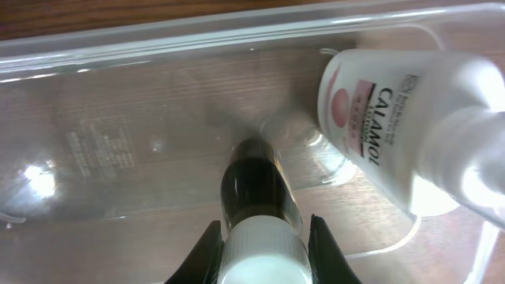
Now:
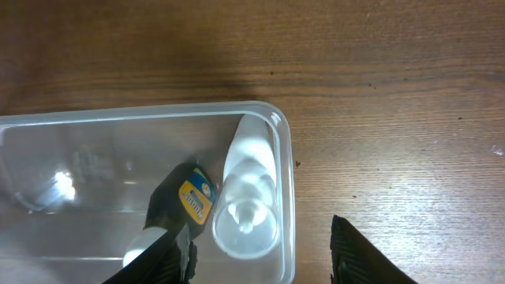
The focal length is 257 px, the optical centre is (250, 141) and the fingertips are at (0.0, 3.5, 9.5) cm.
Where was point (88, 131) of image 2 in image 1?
[91, 96]
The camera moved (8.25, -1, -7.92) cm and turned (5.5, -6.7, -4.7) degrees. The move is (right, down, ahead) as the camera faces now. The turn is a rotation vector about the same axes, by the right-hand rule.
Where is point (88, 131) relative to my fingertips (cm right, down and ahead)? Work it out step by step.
In image 1: (91, 96)
Lens distortion: small
With the camera's turn undone = (91, 96) rotated by (-5.5, 6.7, 4.7) degrees = (135, 112)
Disparity in x = 135 - 88 = 47 px
Pixels from centre = 135 - 250 = -115 px
Depth = (focal length · move right - pixels from centre · move ahead) / disparity = (257 · 8.25 - (-115) · (-7.92)) / 47 = (2120.25 - 910.8) / 47 = 1209.45 / 47 = 25.7 cm
Right of the camera = (x - centre x) · depth / focal length = (88 - 250) · 25.7 / 257 = -16.2 cm
Down from the camera = (y - centre y) · depth / focal length = (131 - 141) · 25.7 / 257 = -1.0 cm
From the fingertips = (right, down, depth) - fingertips = (-16.2, -1.0, 25.7) - (0.0, 3.5, 9.5) = (-16.2, -4.5, 16.2) cm
If I closed now, would that point be between the fingertips? no
